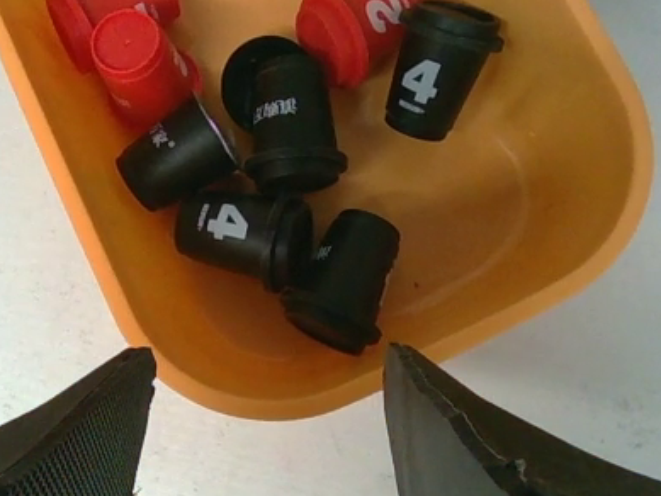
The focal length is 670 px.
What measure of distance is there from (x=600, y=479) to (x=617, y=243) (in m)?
0.129

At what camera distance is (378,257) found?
0.744ft

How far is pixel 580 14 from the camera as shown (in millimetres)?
206

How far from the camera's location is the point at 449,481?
9.5cm

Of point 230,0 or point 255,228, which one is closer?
point 255,228

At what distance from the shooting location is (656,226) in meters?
0.264

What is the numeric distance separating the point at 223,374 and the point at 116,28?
0.398ft

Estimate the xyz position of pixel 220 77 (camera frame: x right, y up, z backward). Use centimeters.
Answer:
(-4.3, 6.6, -26.1)

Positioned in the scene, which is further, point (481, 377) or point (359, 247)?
point (481, 377)

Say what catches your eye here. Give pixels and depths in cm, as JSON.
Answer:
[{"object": "orange storage basket", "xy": [570, 180], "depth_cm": 23.0}]

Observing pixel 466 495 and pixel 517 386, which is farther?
pixel 517 386

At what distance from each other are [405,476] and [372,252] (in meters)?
0.109

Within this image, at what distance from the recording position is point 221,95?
0.246m

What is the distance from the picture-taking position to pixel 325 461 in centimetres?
23.9

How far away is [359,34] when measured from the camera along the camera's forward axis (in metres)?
0.233

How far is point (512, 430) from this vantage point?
96 millimetres

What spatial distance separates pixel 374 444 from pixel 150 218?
0.116 meters

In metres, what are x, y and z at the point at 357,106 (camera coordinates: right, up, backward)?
(0.010, 0.054, -0.263)
